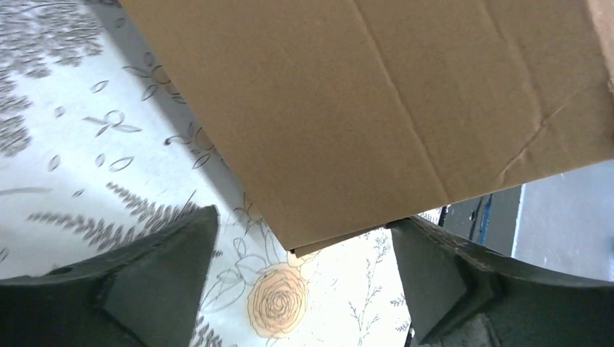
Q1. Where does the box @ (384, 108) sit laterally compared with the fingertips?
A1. About 2.8 cm to the right.

